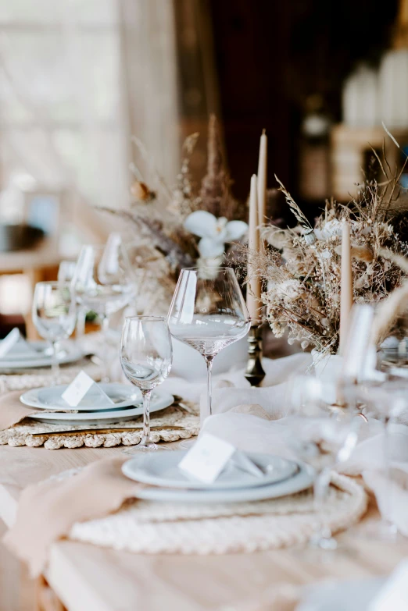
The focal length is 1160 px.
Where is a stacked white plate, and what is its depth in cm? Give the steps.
Location: (225, 483)
Edge pixels: (122, 470), (313, 480)
Apparent size = √((313 - 122)² + (480 - 470)²) = 191 px
Physical size ≈ 24.3 cm
Distance from the camera = focal length × physical size / apparent size = 1160 × 24.3 / 191 = 147.6 cm
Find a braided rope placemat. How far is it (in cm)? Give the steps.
Location: (224, 522)
Edge pixels: (69, 536), (365, 508)
Apparent size = √((365 - 69)² + (536 - 508)²) = 297 px
Physical size ≈ 36.2 cm
Distance from the camera = focal length × physical size / apparent size = 1160 × 36.2 / 297 = 141.4 cm
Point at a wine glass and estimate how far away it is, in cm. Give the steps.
Location: (320, 442)
Edge pixels: (315, 378), (329, 548)
Apparent size = √((329 - 315)² + (548 - 378)²) = 171 px
Physical size ≈ 20.4 cm
Distance from the camera = focal length × physical size / apparent size = 1160 × 20.4 / 171 = 138.4 cm
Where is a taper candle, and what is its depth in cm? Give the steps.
Location: (252, 249)
Edge pixels: (252, 319), (254, 174)
Apparent size = √((254 - 252)² + (319 - 174)²) = 145 px
Physical size ≈ 26.1 cm
Distance from the camera = focal length × physical size / apparent size = 1160 × 26.1 / 145 = 208.8 cm
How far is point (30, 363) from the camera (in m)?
2.52
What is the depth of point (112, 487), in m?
1.49
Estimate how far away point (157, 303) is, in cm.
253.0
